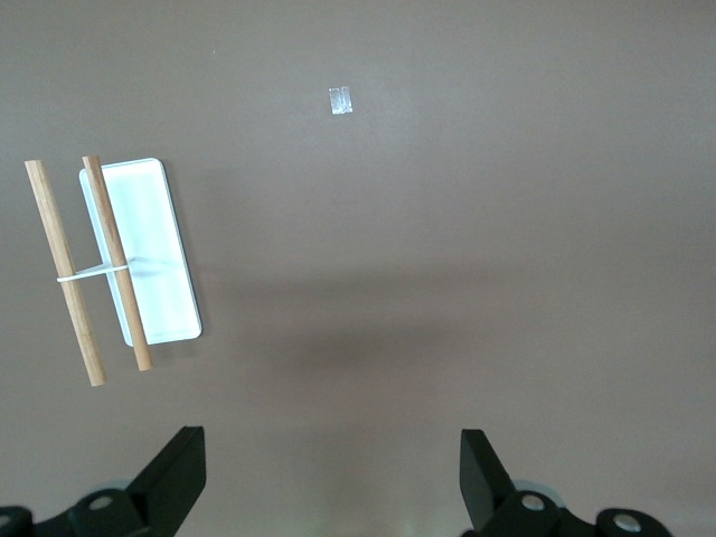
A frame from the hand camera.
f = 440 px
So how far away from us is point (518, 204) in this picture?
550 mm.
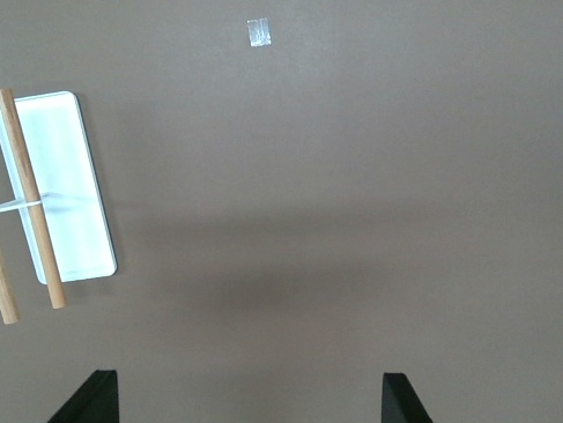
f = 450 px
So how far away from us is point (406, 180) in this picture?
567 mm.
